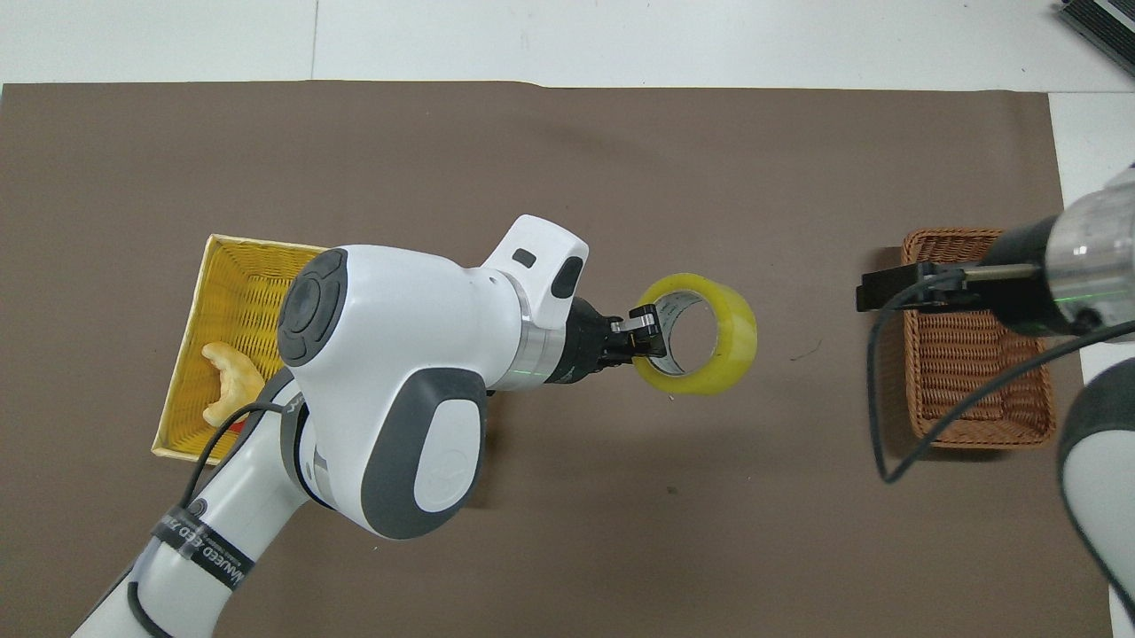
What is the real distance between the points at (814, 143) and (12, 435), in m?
1.23
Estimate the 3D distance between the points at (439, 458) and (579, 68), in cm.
74.6
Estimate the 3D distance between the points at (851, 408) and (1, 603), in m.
1.19
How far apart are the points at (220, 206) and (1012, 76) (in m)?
1.22
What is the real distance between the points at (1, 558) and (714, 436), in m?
0.98
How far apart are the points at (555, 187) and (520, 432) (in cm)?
36.4
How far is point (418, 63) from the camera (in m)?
0.94
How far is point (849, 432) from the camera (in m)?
0.86
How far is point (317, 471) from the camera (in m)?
0.38
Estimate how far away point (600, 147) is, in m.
0.92
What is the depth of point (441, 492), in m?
0.37
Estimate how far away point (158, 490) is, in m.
0.83
